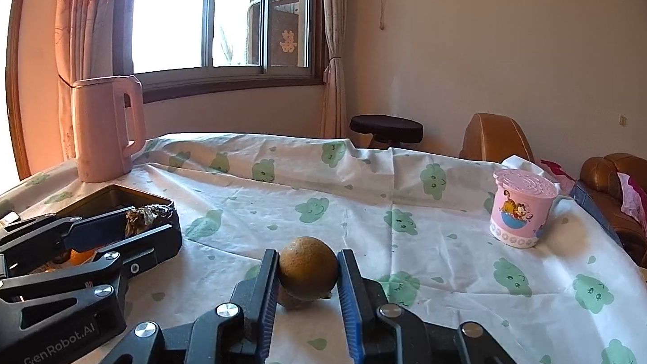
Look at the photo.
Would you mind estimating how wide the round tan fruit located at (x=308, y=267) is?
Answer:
Roughly 0.9 in
